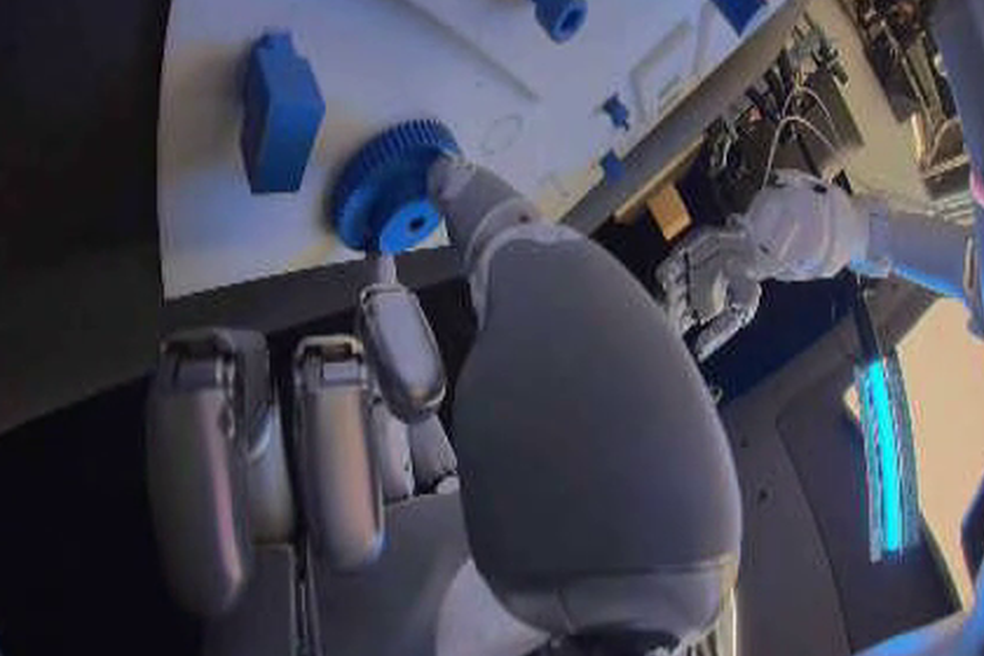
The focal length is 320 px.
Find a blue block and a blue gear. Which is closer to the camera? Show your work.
Blue block: pixel (287, 106), depth ≈ 5.4 cm
Blue gear: pixel (380, 202), depth ≈ 11.9 cm
Depths: 5.4 < 11.9
Closer: blue block
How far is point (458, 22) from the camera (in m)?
0.082
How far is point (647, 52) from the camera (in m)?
0.161
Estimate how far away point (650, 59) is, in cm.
16.4
